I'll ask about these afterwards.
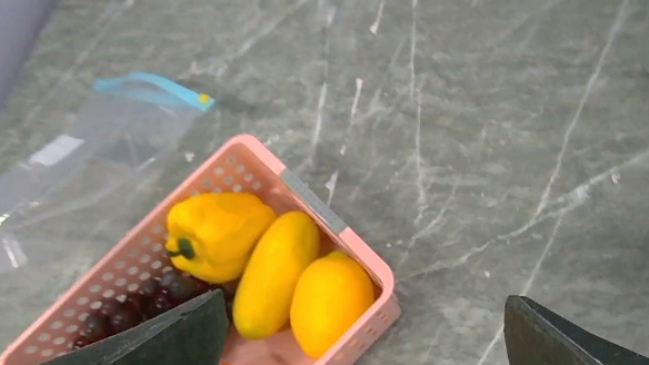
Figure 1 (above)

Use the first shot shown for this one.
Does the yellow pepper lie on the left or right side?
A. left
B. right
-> A.
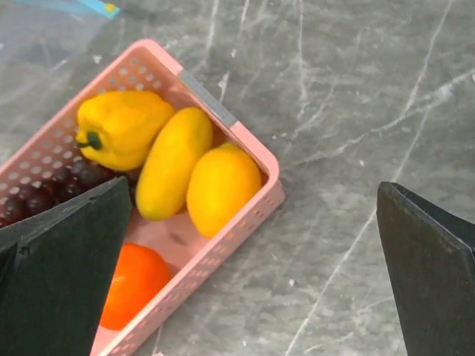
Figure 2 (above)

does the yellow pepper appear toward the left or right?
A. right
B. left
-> B.
